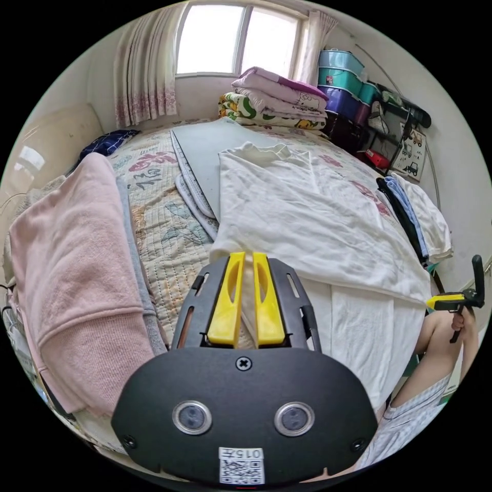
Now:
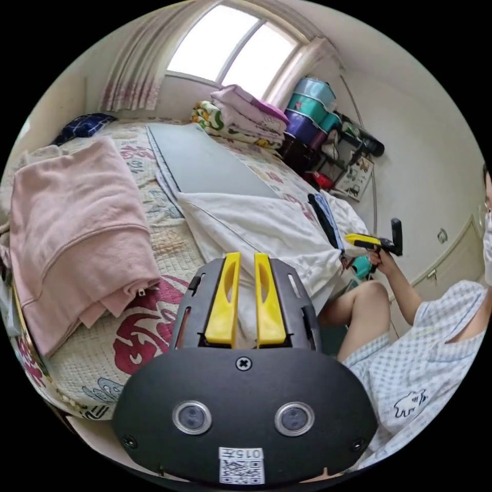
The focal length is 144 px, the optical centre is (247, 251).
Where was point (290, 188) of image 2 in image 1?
[352, 172]
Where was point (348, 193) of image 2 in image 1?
[407, 173]
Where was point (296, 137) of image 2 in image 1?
[339, 113]
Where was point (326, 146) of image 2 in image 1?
[373, 120]
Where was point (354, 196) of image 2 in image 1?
[414, 175]
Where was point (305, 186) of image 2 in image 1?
[366, 169]
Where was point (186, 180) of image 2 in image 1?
[215, 181]
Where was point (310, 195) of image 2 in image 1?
[379, 180]
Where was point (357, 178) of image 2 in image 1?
[413, 154]
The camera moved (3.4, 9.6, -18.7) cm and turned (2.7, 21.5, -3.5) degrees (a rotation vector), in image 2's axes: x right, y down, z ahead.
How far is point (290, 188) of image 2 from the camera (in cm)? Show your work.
Match in image 1: (352, 172)
Lens distortion: too large to triangulate
Depth by eye ≈ 110.4 cm
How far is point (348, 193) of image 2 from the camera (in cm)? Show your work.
Match in image 1: (407, 173)
Lens distortion: too large to triangulate
Depth by eye ≈ 222.5 cm
